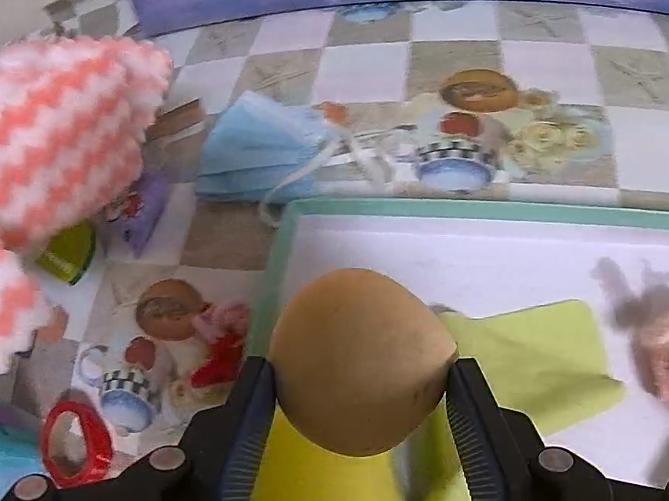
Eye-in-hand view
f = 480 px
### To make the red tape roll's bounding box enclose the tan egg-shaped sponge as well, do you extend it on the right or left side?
Right.

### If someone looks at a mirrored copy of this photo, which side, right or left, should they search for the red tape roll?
Right.

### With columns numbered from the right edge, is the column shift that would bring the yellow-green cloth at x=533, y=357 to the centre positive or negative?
Positive.

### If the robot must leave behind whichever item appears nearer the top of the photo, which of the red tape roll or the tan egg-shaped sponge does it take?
The red tape roll.

